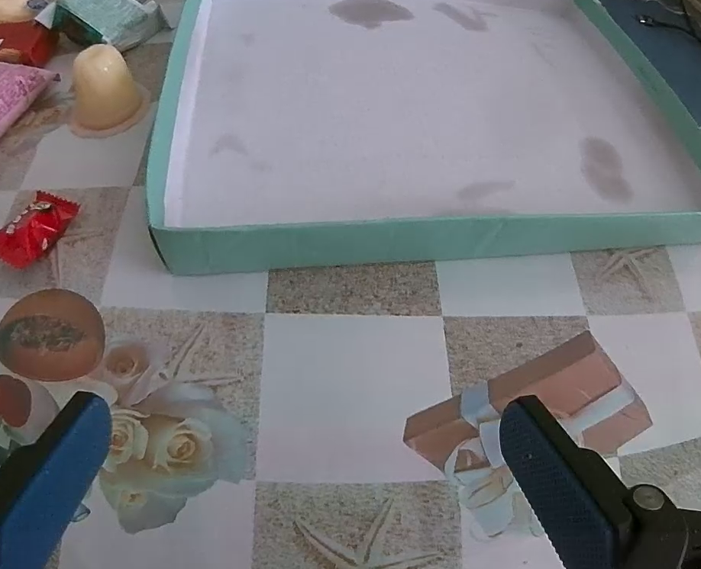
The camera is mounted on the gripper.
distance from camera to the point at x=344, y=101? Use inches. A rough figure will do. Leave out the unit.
9
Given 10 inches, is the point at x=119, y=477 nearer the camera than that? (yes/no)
Yes.
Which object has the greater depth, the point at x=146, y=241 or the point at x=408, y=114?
point at x=408, y=114
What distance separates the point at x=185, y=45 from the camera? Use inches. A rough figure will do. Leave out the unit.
8
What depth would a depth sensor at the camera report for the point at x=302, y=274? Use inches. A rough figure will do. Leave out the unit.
7
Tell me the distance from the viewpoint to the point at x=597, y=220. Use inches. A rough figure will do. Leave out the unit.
7
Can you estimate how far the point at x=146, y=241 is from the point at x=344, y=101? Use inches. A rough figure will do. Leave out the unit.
5
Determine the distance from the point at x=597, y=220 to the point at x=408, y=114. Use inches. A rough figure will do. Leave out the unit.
4
